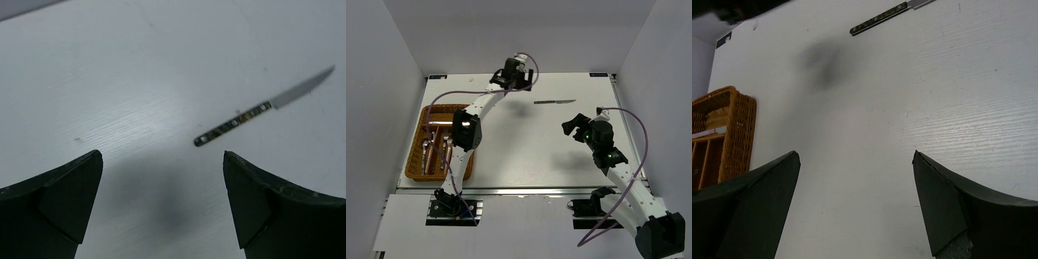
The spot at pixel column 311, row 30 and the spot at pixel column 99, row 219 differ in depth, and the closer of them is the spot at pixel column 99, row 219.
distance from the spot at pixel column 249, row 94 to the knife @ column 257, row 113 is roughly three centimetres
The knife @ column 257, row 113 appears at a camera distance of twenty-nine centimetres.
The real-world distance between the spot at pixel column 311, row 30 and the spot at pixel column 147, row 88 is approximately twenty-six centimetres.
The scene depth at the spot at pixel column 249, row 94 is thirty centimetres.
